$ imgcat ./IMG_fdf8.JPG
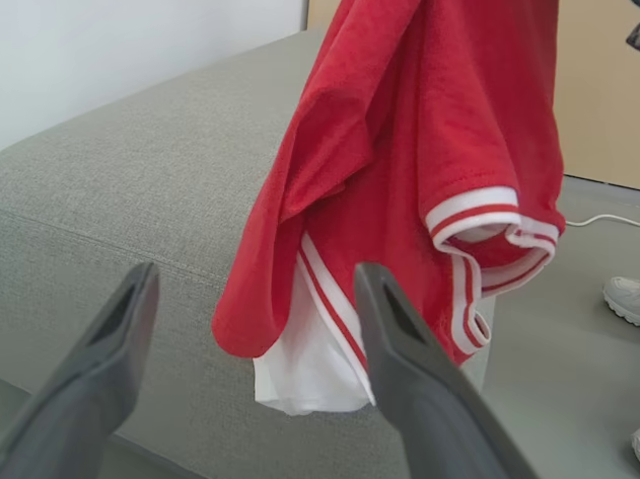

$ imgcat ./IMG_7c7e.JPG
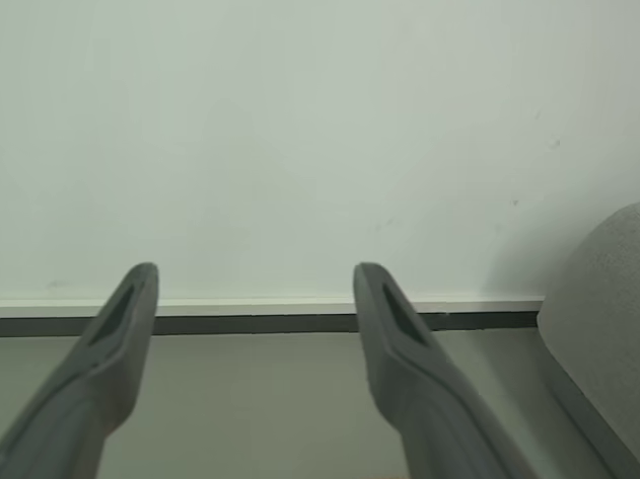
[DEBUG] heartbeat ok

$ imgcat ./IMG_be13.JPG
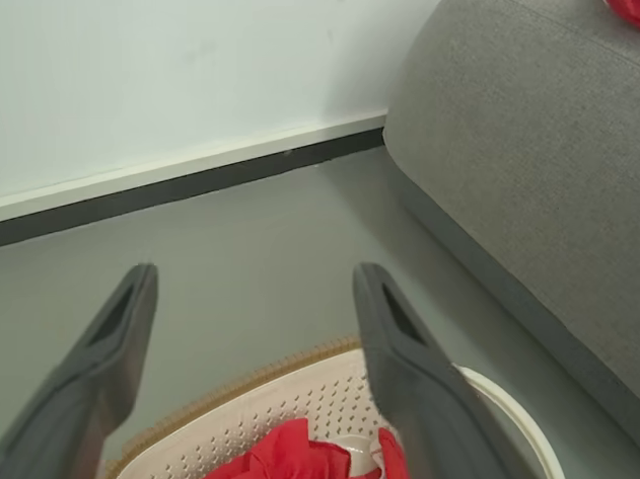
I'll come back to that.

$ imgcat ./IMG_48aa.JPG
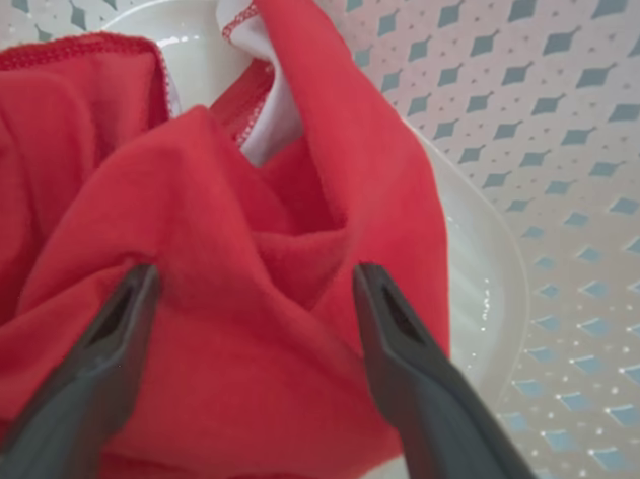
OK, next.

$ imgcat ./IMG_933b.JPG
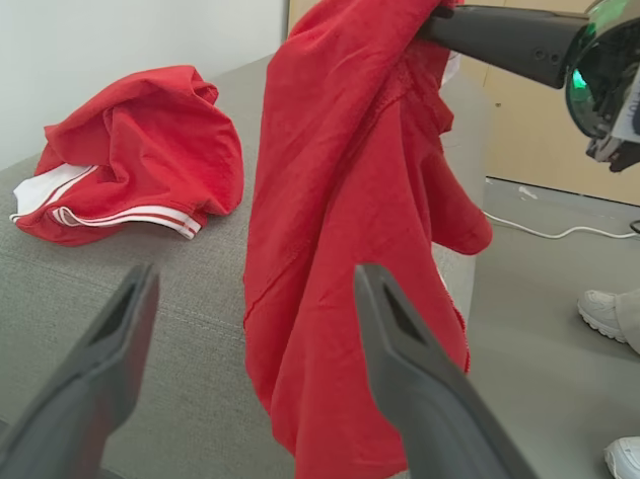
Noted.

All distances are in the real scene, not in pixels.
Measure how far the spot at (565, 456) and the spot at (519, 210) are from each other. Approximately 850 millimeters.
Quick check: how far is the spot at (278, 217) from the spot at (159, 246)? Approximately 209 millimeters.
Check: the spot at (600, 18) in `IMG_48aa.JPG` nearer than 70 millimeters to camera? No.
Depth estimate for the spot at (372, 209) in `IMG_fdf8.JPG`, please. Approximately 255 millimeters.
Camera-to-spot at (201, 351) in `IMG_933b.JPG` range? Approximately 384 millimeters.
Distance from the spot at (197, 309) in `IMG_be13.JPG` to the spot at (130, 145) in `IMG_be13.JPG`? Approximately 217 millimeters.
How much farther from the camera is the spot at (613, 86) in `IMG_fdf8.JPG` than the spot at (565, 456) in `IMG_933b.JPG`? 712 millimeters.
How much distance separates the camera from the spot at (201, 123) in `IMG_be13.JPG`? Approximately 614 millimeters.
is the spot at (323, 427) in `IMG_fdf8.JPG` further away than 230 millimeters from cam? Yes.
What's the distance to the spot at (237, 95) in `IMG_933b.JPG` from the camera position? Approximately 803 millimeters.
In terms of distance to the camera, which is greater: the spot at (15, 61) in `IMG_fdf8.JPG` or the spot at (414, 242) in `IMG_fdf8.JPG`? The spot at (15, 61) in `IMG_fdf8.JPG`.
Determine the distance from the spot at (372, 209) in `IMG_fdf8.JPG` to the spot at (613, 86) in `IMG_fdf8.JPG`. Approximately 1444 millimeters.
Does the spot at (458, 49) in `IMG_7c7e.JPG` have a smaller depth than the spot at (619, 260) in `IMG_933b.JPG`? Yes.
